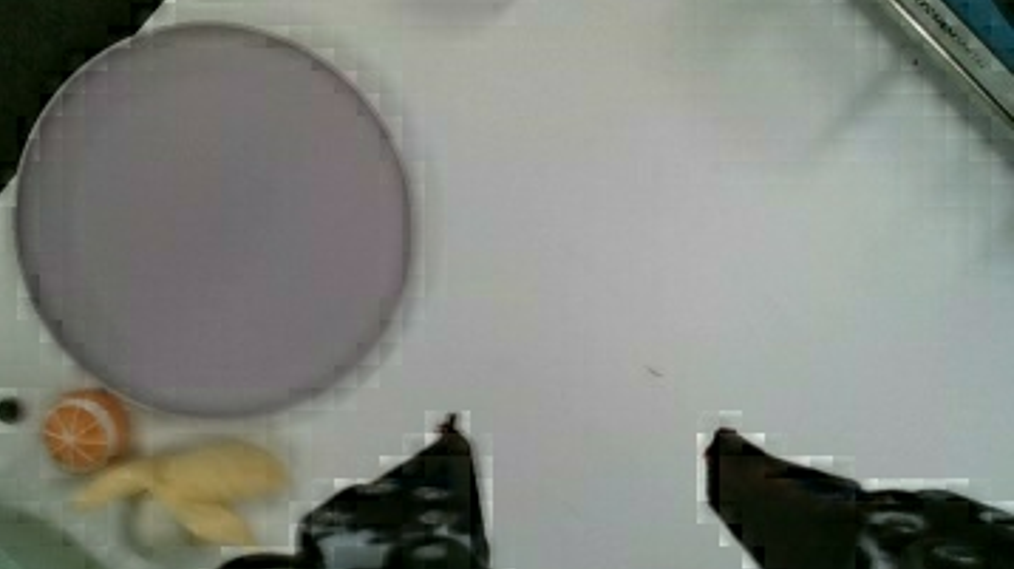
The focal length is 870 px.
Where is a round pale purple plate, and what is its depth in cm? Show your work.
Position in the image: (213, 213)
Endpoints: (213, 24), (213, 414)
Size in pixels = 414 - 24 = 390 px
Actual size ~ 22.6 cm
Depth = focal length * actual size / size in pixels = 870 * 22.6 / 390 = 50.4 cm
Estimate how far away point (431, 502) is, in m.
0.127
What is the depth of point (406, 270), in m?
0.512
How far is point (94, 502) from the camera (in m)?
0.507
